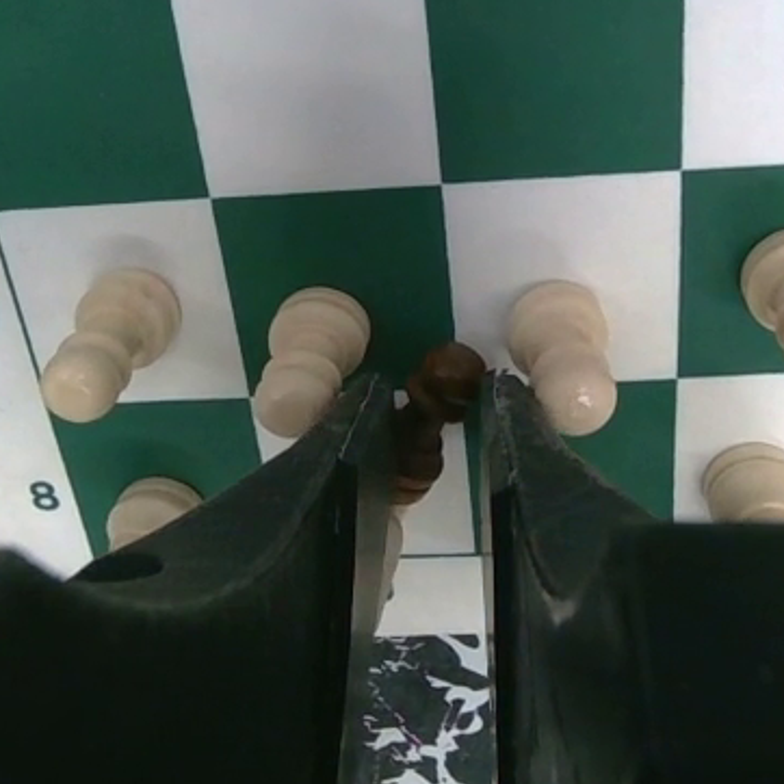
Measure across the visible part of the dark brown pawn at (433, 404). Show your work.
Actual size: about 2.7 cm
Edges: (394, 491), (461, 345)
Apparent size = sqrt((461 - 394)^2 + (491 - 345)^2) = 161 px
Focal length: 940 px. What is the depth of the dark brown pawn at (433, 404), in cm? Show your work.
Depth = focal length * actual size / apparent size = 940 * 2.7 / 161 = 15.8 cm
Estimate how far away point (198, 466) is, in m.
0.172
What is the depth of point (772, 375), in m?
0.159
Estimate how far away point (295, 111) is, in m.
0.142
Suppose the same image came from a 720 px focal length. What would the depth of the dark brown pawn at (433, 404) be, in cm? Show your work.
Depth = focal length * actual size / apparent size = 720 * 2.7 / 161 = 12.1 cm
